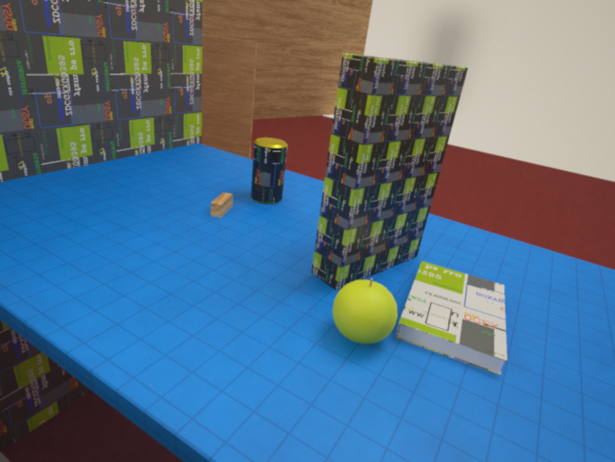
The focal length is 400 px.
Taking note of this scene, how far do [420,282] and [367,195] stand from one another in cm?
15.2

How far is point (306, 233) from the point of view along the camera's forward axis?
721 millimetres

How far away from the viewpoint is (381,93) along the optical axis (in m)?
0.464

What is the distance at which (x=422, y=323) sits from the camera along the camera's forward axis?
48.7 centimetres

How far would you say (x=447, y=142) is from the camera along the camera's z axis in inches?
23.76

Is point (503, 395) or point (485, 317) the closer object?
point (503, 395)

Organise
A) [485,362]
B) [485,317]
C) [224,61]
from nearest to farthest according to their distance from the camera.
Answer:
1. [485,362]
2. [485,317]
3. [224,61]

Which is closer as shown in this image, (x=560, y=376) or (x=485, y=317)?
(x=560, y=376)

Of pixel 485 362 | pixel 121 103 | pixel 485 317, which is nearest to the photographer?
pixel 485 362

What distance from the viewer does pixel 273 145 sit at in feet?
2.522

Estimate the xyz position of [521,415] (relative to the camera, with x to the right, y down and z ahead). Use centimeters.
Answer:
(21.5, 18.5, 40.6)

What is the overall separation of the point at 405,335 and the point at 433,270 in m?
0.156

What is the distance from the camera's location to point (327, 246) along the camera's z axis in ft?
1.846

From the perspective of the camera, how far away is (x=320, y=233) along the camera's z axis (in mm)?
567

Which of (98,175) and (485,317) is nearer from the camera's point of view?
(485,317)

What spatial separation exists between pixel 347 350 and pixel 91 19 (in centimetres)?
81.7

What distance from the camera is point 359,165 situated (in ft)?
1.608

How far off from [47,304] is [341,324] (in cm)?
34.2

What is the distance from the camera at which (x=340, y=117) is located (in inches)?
19.51

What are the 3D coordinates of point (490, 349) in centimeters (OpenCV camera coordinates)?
(20.8, 13.4, 45.9)

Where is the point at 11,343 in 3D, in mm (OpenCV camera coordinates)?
(-646, 244, 884)

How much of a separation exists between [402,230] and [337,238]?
0.132 metres

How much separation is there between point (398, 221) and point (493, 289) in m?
0.165
